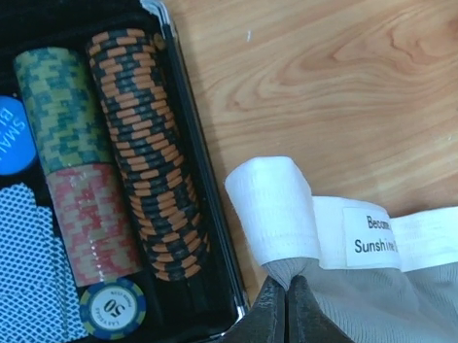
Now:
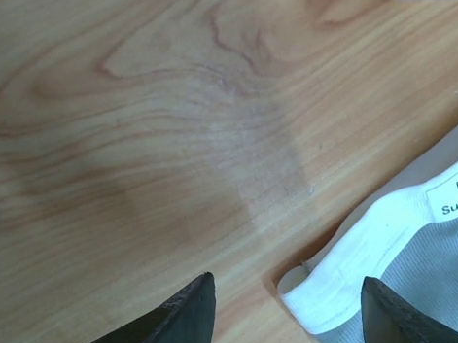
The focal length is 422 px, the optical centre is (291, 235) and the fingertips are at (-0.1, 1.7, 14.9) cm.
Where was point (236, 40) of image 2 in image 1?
[403, 44]
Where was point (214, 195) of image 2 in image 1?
[384, 130]
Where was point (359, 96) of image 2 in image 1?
out of view
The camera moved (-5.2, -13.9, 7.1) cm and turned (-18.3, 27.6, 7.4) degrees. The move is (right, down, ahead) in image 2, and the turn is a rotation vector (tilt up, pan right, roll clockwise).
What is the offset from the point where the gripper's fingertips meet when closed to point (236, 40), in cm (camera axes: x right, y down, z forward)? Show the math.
Same point in image 1: (403, 44)
Lens distortion: small
Corrected for the turn = (403, 44) rotated by (18.3, -27.6, -7.4) degrees = (153, -159)
Disparity in y = -159 − 40 = -199 px
Pixels from centre = -159 − 235 = -394 px
Depth = (focal length × move down − pixels from centre × move ahead) / disparity = (422 × (-13.9) − (-394) × 7.1) / (-199) = (-5865.8 − (-2797.4)) / (-199) = -3068.4 / (-199) = 15.4 cm
Right of the camera = (x − centre x) × depth / focal length = (236 − 291) × 15.4 / 422 = -2.0 cm
Down from the camera = (y − centre y) × depth / focal length = (40 − 235) × 15.4 / 422 = -7.1 cm
From the fingertips = (right, down, depth) − fingertips = (-2.0, -7.1, 15.4) − (-0.1, 1.7, 14.9) = (-1.9, -8.8, 0.5) cm
If I closed now, would that point be between the fingertips? no
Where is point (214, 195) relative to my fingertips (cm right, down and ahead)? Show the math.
Same point in image 1: (384, 130)
Lens distortion: small
Corrected for the turn = (384, 130) rotated by (18.3, -27.6, -7.4) degrees = (146, -37)
Disparity in y = -37 − 195 = -232 px
Pixels from centre = -37 − 235 = -272 px
Depth = (focal length × move down − pixels from centre × move ahead) / disparity = (422 × (-13.9) − (-272) × 7.1) / (-232) = (-5865.8 − (-1931.2)) / (-232) = -3934.6 / (-232) = 17.0 cm
Right of the camera = (x − centre x) × depth / focal length = (214 − 291) × 17.0 / 422 = -3.1 cm
Down from the camera = (y − centre y) × depth / focal length = (195 − 235) × 17.0 / 422 = -1.6 cm
From the fingertips = (right, down, depth) − fingertips = (-3.1, -1.6, 17.0) − (-0.1, 1.7, 14.9) = (-3.0, -3.3, 2.1) cm
If I closed now, would that point be between the fingertips? no
